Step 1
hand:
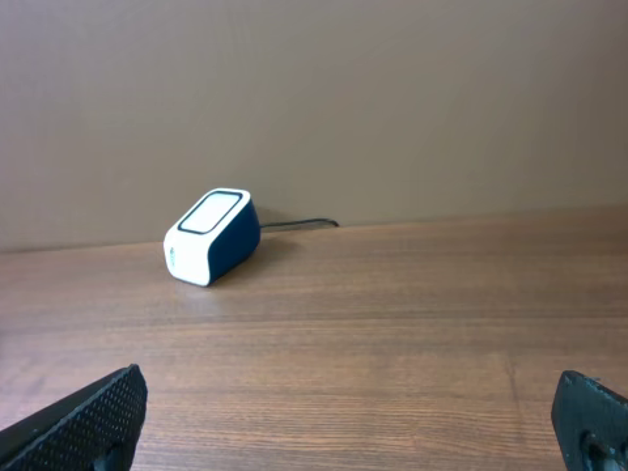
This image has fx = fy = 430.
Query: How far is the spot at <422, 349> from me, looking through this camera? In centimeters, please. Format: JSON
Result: {"estimate_cm": 37.1}
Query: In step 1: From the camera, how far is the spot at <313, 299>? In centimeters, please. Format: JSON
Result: {"estimate_cm": 47.9}
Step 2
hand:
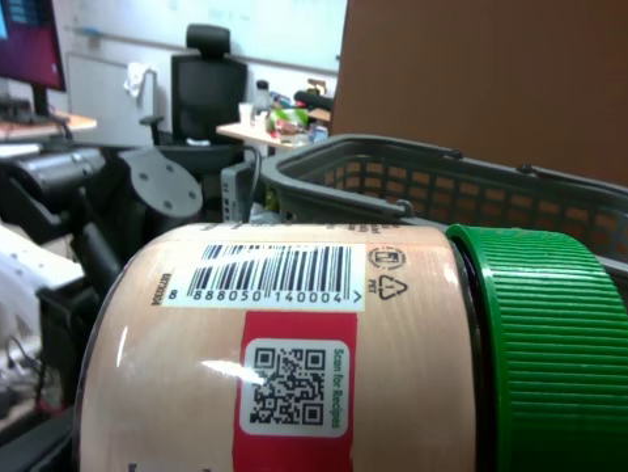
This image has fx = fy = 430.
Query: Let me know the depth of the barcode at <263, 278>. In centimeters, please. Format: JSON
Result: {"estimate_cm": 7.2}
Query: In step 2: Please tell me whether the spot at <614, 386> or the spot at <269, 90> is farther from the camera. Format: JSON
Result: {"estimate": "spot at <269, 90>"}
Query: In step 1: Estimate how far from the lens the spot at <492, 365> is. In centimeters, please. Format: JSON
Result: {"estimate_cm": 33.5}
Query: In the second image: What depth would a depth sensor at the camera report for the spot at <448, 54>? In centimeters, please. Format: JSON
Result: {"estimate_cm": 73.2}
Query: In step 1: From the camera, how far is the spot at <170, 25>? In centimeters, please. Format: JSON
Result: {"estimate_cm": 56.2}
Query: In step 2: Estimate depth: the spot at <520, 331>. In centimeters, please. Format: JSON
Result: {"estimate_cm": 6.1}
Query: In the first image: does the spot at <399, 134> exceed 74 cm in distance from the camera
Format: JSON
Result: {"estimate": false}
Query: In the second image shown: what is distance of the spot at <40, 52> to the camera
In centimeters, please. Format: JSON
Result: {"estimate_cm": 129.7}
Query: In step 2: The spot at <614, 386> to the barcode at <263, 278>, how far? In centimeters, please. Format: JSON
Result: {"estimate_cm": 5.6}
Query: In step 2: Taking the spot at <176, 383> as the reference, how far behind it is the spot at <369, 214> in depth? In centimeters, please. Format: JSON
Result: {"estimate_cm": 31.3}
